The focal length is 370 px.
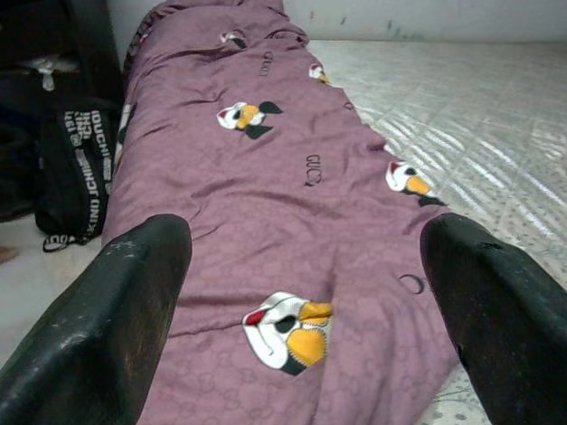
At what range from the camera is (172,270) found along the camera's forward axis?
8.9 centimetres

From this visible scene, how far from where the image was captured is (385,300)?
302mm

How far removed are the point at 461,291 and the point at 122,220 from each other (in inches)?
19.46

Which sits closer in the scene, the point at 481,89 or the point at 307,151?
the point at 307,151

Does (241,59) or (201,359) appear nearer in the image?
(201,359)

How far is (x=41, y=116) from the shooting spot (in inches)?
38.41

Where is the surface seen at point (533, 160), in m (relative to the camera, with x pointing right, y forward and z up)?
(0.474, 0.692, 0.099)

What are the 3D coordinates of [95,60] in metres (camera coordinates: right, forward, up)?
(-0.505, 0.984, 0.410)

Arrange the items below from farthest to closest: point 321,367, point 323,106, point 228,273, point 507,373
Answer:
point 323,106 > point 228,273 > point 321,367 > point 507,373

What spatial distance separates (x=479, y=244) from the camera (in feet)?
0.252

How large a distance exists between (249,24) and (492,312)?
1.195 metres

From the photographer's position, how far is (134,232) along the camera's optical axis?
8.2cm

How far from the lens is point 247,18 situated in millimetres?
1117

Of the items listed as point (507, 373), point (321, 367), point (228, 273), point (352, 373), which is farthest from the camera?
point (228, 273)

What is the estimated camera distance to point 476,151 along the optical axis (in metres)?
0.709

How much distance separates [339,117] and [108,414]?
0.736m

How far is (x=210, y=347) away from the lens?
1.065 feet

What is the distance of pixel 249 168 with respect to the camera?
577 mm

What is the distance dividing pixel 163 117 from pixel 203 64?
28.6 cm

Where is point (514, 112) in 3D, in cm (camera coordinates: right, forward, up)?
(55.8, 88.1, 24.2)

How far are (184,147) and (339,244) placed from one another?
0.350 meters

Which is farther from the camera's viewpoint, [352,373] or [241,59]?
[241,59]

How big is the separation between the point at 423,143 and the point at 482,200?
191mm
